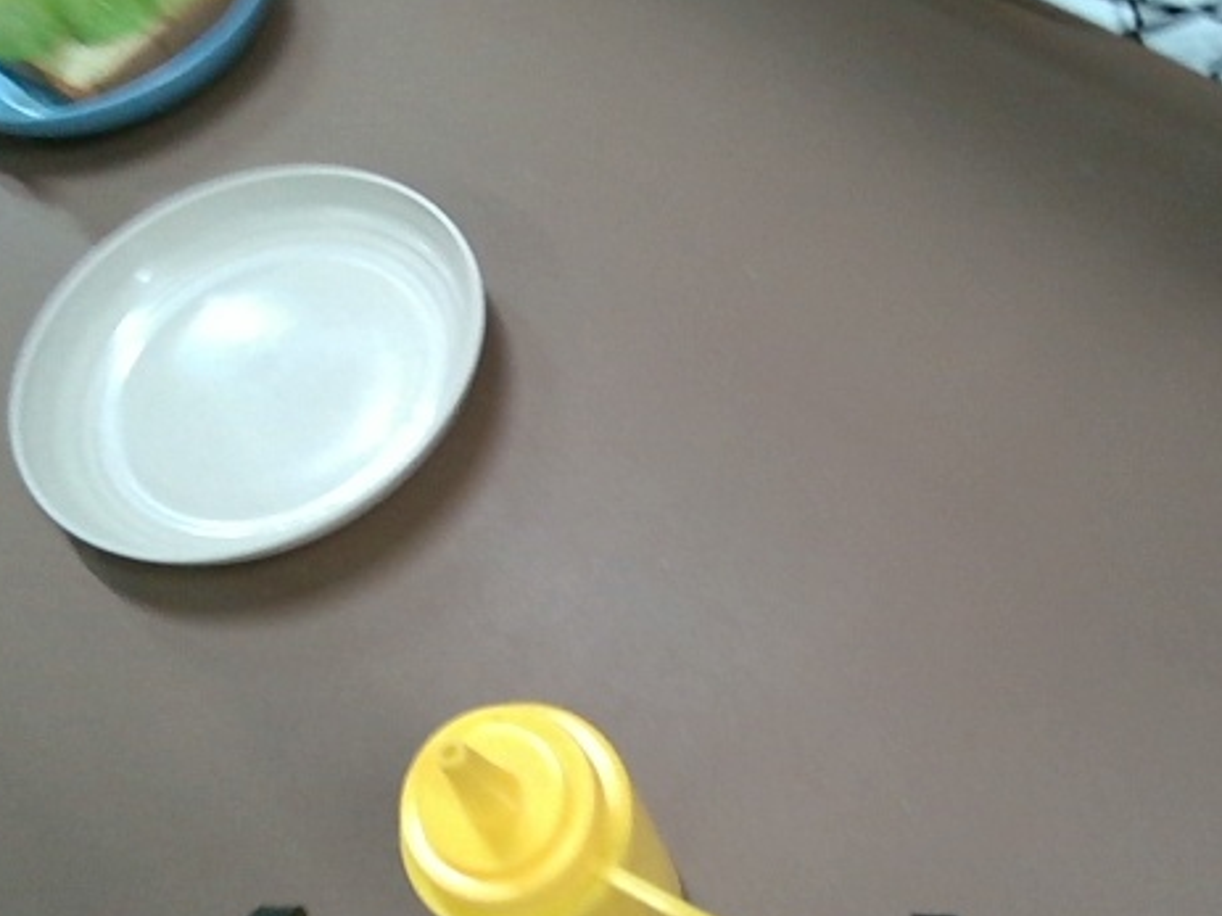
[request] I'd like to know the width of the round cream-white plate at 246,365.
[reply] Around 201 mm, I'd say.
[request] Report the depth value at the yellow squeeze bottle at 534,851.
[reply] Its depth is about 185 mm.
